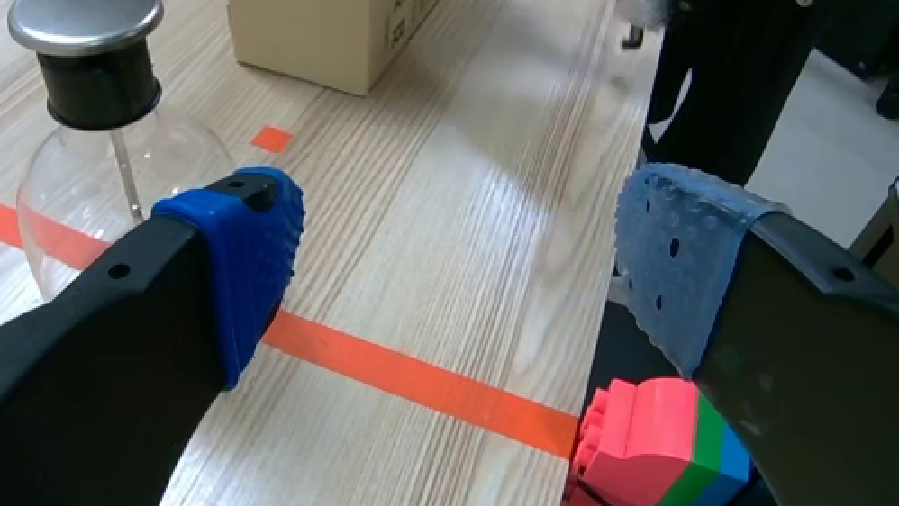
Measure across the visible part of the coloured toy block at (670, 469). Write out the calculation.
True span: about 6.3 cm
Opposite edges: (575, 442), (741, 490)
Span in pixels = sqrt((741 - 575)^2 + (490 - 442)^2) = 173 px
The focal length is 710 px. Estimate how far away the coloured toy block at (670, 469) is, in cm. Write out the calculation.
Depth = focal length * true span / span in pixels = 710 * 6.3 / 173 = 25.9 cm
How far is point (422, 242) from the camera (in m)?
0.37
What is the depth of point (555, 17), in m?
0.54
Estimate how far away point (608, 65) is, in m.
0.49
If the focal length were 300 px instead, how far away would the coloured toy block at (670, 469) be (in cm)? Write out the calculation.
Depth = focal length * true span / span in pixels = 300 * 6.3 / 173 = 10.9 cm
